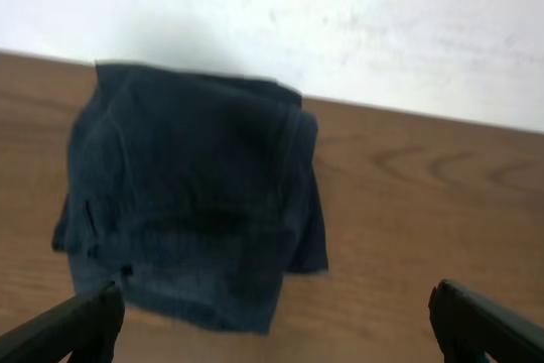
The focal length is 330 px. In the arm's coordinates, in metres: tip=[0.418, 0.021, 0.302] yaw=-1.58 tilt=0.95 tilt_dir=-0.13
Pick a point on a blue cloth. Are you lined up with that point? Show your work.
Blue cloth: pixel (189, 225)
Going straight down, the gripper lands at: (228, 337)
Offset right in the image: about -0.053 m
Offset up in the image: about 0.108 m
Image right, in the arm's axes = (cos(yaw), sin(yaw)) = (cos(-1.58), sin(-1.58)) = (-0.009, -1.000)
Image up, in the arm's axes = (-sin(yaw), cos(yaw)) = (1.000, -0.009)
Move = offset right * image right + offset up * image up = -0.053 * (-0.009, -1.000) + 0.108 * (1.000, -0.009) = (0.108, 0.052) m
Target = tip + move = (0.418, 0.021) + (0.108, 0.052) = (0.526, 0.073) m
Length of the move = sqrt(0.108^2 + 0.052^2) = 0.120 m
Lined up (within 0.02 m)? 0.120 >= 0.02, so no
